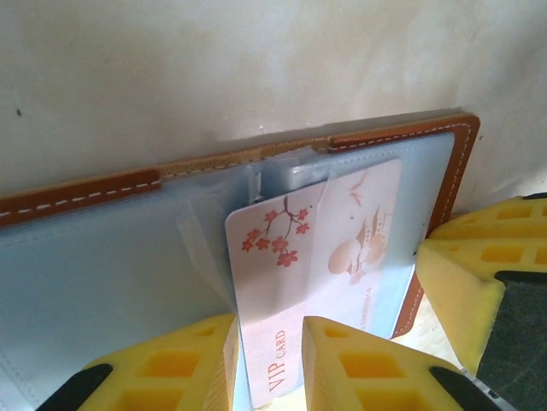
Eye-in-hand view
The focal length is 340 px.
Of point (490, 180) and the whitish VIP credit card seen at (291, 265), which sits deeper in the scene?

point (490, 180)

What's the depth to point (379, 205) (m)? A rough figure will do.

0.10 m

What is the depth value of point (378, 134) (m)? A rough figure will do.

0.09 m

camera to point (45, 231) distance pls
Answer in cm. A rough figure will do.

7 cm

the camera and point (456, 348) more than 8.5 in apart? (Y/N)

N

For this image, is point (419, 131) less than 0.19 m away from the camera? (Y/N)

Y

